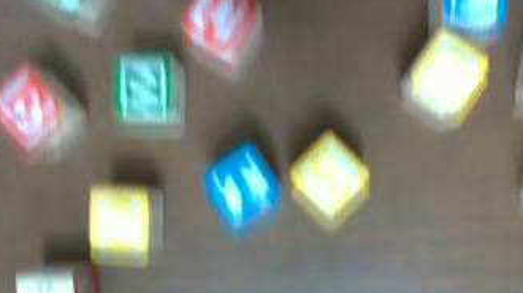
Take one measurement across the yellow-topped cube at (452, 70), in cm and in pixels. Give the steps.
Real size ~ 4.7 cm
Opposite edges: (421, 118), (470, 44)
Apparent size = sqrt((470 - 421)**2 + (118 - 44)**2) = 89 px
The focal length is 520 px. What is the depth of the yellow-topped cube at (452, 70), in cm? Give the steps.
Distance = focal length * real size / apparent size = 520 * 4.7 / 89 = 27.5 cm
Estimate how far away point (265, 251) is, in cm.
29.2
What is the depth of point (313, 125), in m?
0.29
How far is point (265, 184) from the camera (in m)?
0.26
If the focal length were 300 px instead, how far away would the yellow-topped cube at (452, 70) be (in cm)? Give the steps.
Distance = focal length * real size / apparent size = 300 * 4.7 / 89 = 15.8 cm
